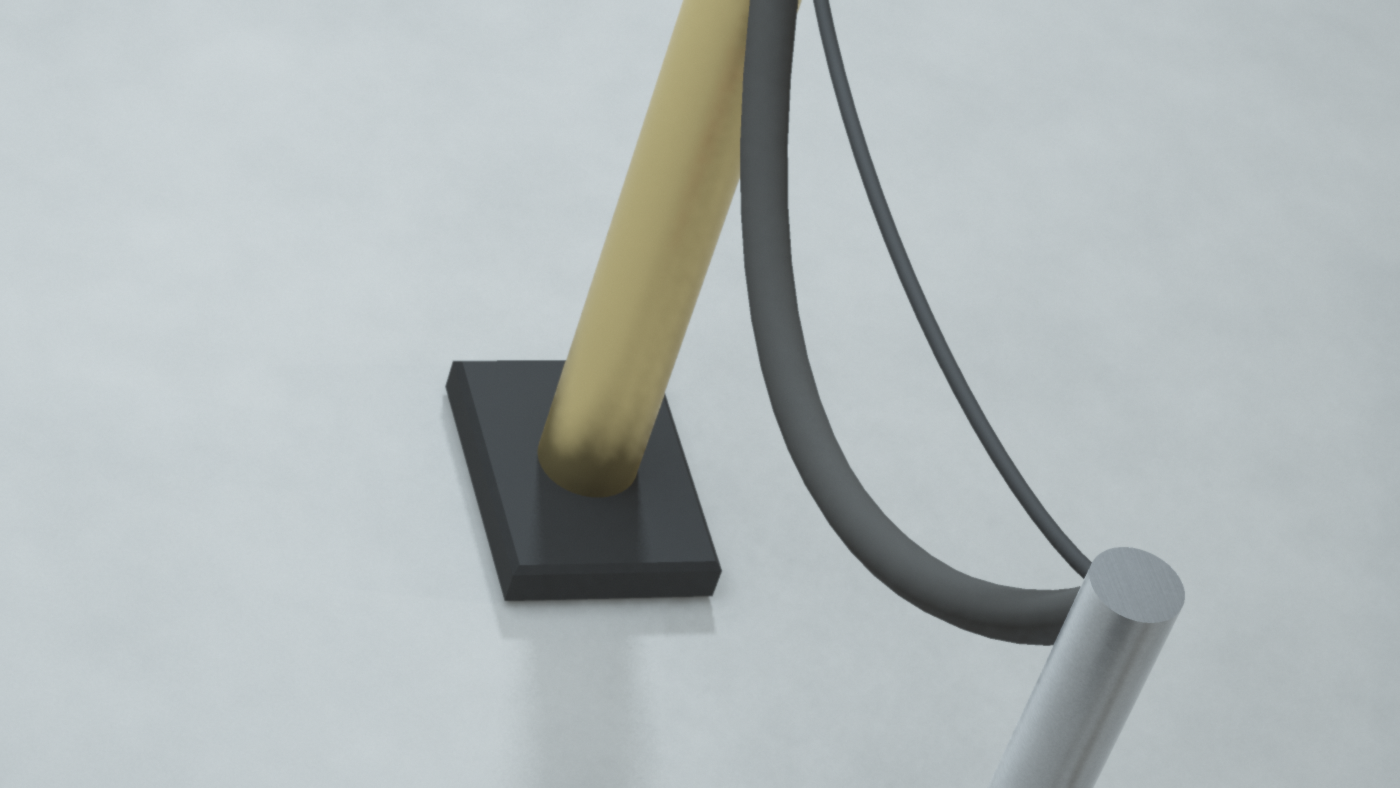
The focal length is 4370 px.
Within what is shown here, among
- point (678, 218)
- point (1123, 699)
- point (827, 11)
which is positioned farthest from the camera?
point (678, 218)

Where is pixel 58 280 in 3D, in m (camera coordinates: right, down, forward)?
(-0.186, -0.033, 1.269)

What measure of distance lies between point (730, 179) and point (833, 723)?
16.5 cm

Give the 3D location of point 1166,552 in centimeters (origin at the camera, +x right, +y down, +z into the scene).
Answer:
(13.9, 4.7, 130.5)

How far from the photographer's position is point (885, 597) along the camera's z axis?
1.263 metres

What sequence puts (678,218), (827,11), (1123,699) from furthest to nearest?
(678,218)
(827,11)
(1123,699)

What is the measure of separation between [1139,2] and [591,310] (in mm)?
358

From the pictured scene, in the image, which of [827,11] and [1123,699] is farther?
[827,11]

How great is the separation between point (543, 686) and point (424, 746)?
43 mm

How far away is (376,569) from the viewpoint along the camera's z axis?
122.1 centimetres

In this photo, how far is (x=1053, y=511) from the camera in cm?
130.5

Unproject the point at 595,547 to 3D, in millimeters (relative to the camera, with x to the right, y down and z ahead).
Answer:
(-29, 43, 1227)

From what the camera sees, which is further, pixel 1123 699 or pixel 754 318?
pixel 754 318

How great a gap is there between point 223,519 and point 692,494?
0.135 metres

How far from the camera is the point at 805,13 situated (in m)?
1.440

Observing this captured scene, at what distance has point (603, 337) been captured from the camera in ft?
3.937

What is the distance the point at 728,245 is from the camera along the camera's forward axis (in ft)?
4.435

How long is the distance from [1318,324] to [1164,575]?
49.4 centimetres

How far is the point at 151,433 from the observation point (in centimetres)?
123.6

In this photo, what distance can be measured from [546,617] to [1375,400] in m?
0.304

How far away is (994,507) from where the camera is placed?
51.19 inches

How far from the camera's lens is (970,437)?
1319 millimetres

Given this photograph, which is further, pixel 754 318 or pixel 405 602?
pixel 405 602
